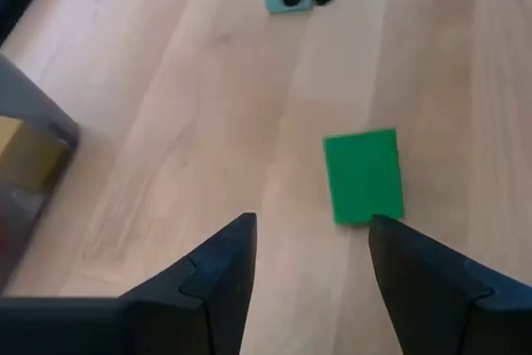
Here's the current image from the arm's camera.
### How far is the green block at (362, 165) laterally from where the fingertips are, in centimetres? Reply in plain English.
The left/right displacement of the green block at (362, 165) relative to the tool tip is 2.4 cm to the right.

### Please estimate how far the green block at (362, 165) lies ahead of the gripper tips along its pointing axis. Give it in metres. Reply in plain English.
Projected onto the approach axis, the distance from the fingertips to the green block at (362, 165) comes to 0.043 m.

